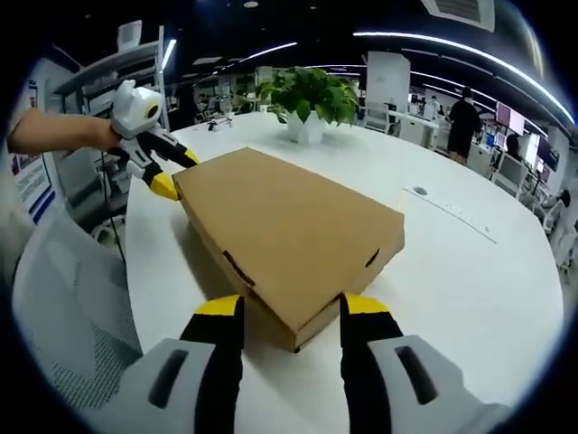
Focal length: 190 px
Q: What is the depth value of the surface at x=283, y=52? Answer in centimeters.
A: 462.4 centimeters.
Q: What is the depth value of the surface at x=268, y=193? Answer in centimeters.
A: 19.8 centimeters.
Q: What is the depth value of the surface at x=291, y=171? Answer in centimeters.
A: 23.9 centimeters.
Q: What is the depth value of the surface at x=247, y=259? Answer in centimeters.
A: 12.8 centimeters.
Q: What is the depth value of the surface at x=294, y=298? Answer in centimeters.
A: 10.2 centimeters.
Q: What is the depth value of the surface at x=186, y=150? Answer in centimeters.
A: 28.2 centimeters.
